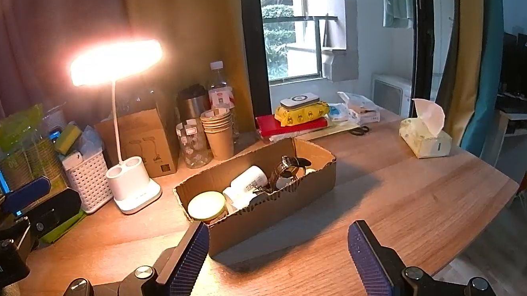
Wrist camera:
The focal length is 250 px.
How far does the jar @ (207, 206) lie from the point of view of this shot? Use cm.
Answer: ~33.5 cm
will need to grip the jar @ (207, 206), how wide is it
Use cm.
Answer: ~5.7 cm
